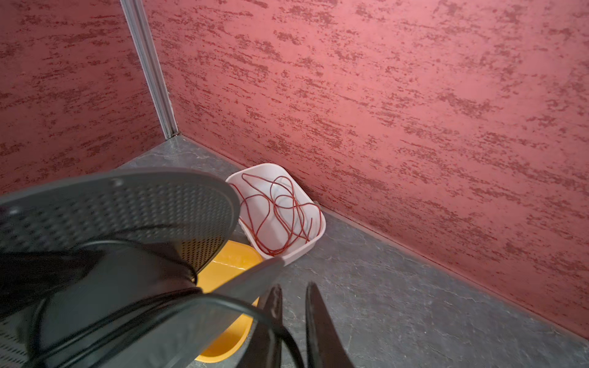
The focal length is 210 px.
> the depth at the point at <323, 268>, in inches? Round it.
17 inches
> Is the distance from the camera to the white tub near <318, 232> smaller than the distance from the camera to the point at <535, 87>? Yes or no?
no
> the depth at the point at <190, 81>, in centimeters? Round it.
58 centimeters
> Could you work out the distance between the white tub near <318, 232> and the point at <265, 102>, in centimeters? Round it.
30 centimeters
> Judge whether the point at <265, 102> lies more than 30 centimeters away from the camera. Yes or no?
yes
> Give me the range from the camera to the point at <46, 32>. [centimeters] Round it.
42 centimeters
